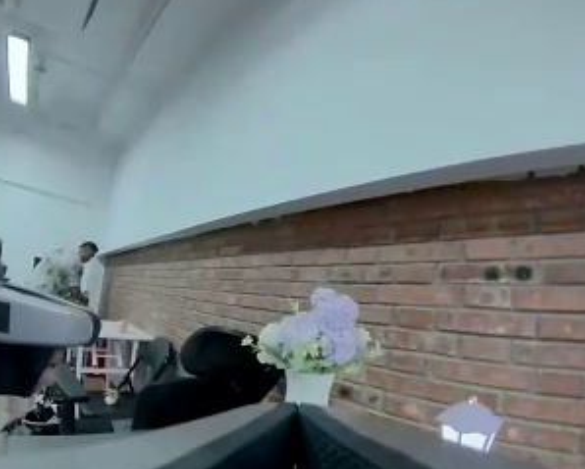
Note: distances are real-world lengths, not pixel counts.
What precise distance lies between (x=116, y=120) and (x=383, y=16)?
3713mm

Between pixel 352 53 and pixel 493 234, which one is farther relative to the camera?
pixel 352 53

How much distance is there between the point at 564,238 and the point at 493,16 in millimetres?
595

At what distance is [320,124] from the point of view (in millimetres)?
971

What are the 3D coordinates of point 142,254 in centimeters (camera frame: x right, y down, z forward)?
(-131.9, 15.8, 244.5)

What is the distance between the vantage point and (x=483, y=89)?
1.962 feet

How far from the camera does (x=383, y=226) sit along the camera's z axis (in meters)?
0.85

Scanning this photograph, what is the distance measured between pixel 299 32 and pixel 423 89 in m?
0.81

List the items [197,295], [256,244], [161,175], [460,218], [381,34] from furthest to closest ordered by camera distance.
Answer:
[161,175] > [197,295] > [256,244] > [381,34] > [460,218]

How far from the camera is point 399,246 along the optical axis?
0.80 metres

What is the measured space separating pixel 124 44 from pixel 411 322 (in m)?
3.08

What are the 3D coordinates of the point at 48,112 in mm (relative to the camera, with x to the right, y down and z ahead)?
(-3291, -1712, 3259)

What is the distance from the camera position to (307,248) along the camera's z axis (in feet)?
3.46

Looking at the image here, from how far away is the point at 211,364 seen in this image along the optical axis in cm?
67.1

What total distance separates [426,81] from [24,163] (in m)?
4.73

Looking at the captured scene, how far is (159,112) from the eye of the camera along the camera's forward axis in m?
2.70

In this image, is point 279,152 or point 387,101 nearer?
point 387,101

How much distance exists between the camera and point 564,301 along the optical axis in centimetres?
48.1

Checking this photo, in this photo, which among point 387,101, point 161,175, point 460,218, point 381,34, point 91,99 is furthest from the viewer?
point 91,99

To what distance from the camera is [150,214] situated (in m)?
2.08

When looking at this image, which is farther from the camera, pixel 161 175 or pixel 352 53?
pixel 161 175

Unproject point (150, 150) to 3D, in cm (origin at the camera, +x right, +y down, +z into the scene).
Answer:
(-131.0, -79.5, 257.4)

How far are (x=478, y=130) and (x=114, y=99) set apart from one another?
146.81 inches
